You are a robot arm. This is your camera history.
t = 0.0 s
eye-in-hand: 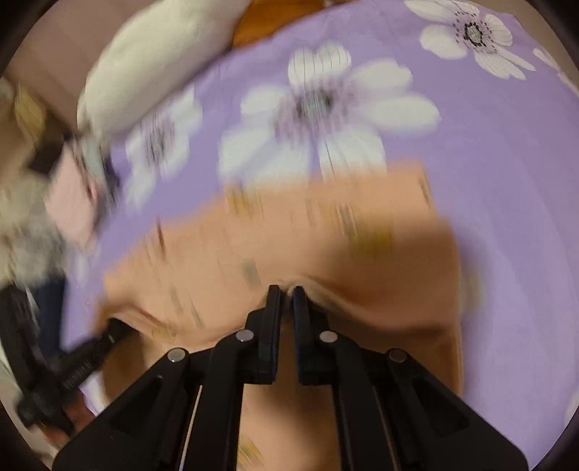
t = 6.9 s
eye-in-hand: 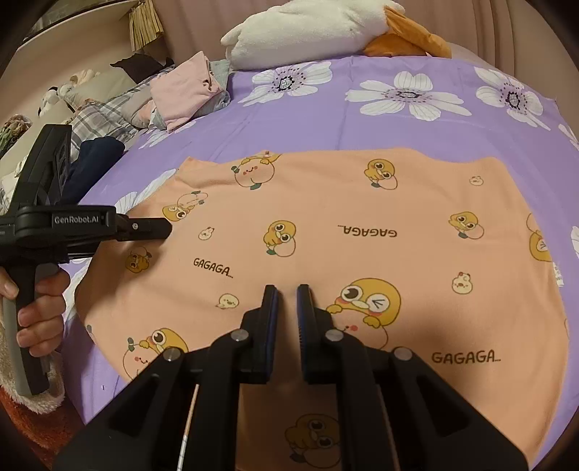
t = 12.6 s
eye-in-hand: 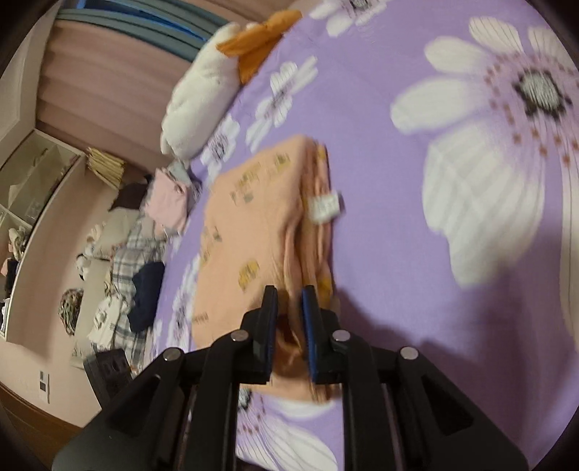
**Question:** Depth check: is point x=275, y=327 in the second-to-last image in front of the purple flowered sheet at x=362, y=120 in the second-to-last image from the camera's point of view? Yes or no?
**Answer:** yes

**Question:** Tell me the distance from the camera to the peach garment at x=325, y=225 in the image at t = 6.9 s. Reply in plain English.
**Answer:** Depth: 0.137 meters.

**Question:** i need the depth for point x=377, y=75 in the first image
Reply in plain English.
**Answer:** Point x=377, y=75 in the first image sits about 0.187 meters away.

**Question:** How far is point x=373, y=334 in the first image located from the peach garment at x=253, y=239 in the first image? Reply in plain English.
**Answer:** Approximately 0.096 meters.

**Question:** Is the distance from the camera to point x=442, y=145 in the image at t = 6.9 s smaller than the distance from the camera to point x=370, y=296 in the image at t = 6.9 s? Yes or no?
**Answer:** no

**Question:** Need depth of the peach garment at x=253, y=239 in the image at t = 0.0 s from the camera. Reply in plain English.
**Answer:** Roughly 0.150 meters from the viewpoint.

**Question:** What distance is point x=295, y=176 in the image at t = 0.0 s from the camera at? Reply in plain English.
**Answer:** Its depth is about 0.170 meters.

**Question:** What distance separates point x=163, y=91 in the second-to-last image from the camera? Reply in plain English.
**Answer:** Approximately 0.479 meters.

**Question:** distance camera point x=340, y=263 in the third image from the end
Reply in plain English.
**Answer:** 0.121 meters or so.

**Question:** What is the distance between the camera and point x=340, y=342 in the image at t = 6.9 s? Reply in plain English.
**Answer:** The depth is 0.071 meters.

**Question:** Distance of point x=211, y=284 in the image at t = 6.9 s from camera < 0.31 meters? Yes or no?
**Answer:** yes

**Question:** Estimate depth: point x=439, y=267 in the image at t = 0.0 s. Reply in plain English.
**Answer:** It's 0.095 meters away.

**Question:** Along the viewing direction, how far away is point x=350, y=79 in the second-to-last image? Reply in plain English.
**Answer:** Estimated at 0.398 meters.

